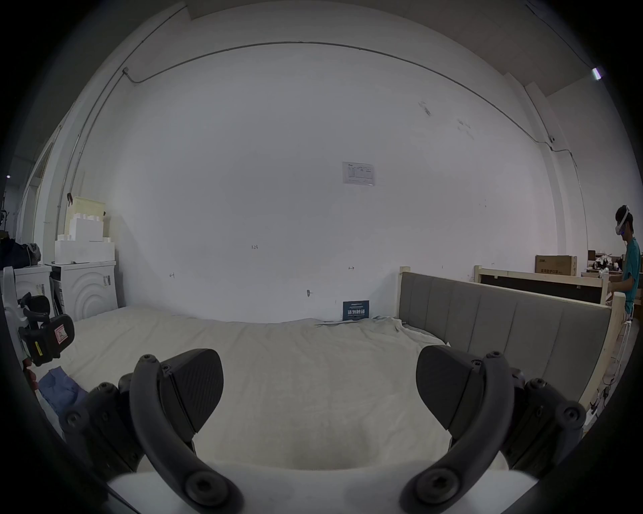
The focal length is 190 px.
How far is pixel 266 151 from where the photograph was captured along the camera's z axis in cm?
113.3

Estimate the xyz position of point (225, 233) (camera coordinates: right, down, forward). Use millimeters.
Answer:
(-617, -156, 1119)

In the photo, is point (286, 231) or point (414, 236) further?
point (414, 236)

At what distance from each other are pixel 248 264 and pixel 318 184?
26.73 inches

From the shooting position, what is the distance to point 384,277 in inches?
48.53

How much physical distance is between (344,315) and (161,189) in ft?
5.382

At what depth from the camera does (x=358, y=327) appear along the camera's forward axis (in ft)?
3.331

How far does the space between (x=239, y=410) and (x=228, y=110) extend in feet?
5.878

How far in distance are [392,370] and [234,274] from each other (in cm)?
102.3

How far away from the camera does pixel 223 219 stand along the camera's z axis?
1115 mm

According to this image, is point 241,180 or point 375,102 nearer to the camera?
point 241,180

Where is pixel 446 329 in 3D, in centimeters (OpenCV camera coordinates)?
(52.3, 30.3, 65.3)

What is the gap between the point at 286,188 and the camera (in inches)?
45.48

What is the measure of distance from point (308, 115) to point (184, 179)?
1.024 meters

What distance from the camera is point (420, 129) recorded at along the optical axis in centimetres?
125.4

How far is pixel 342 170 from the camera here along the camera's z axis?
3.910 feet

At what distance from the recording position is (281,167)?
45.19 inches

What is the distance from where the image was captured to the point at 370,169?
3.979 ft

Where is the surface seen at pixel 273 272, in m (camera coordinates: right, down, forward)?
(-0.301, 0.093, 1.155)

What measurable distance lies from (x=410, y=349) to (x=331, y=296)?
0.622 m
